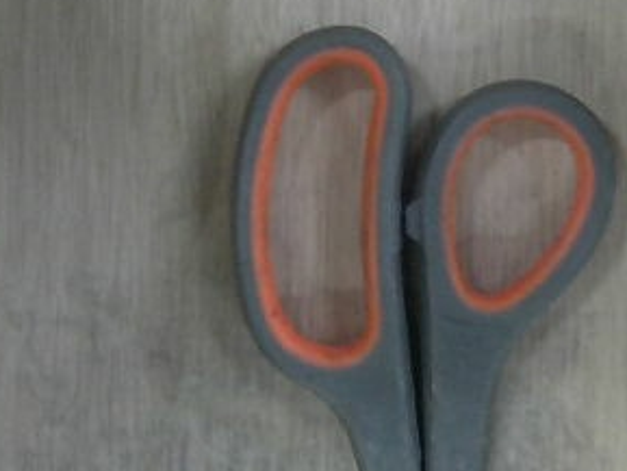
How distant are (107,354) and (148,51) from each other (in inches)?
2.51

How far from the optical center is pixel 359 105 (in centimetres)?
21.0

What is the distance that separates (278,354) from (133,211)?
0.140 feet

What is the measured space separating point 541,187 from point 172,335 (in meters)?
0.083

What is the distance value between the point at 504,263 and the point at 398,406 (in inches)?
1.45

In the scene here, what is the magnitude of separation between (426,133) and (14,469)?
11.2 centimetres

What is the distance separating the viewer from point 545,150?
208 millimetres

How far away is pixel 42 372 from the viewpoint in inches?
8.68

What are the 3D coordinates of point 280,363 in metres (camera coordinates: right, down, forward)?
(-0.006, 0.026, 0.207)

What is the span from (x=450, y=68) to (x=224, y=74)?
46 millimetres

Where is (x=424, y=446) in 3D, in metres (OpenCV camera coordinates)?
(0.023, 0.044, 0.210)

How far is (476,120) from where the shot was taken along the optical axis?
0.652 ft

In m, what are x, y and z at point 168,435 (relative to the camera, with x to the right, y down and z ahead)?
(-0.030, 0.042, 0.220)

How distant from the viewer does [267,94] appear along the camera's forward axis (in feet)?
0.657

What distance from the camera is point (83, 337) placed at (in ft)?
0.719

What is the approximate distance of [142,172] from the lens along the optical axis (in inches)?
8.46

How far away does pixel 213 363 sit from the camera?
0.218 m

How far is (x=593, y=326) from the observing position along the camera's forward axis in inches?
8.37
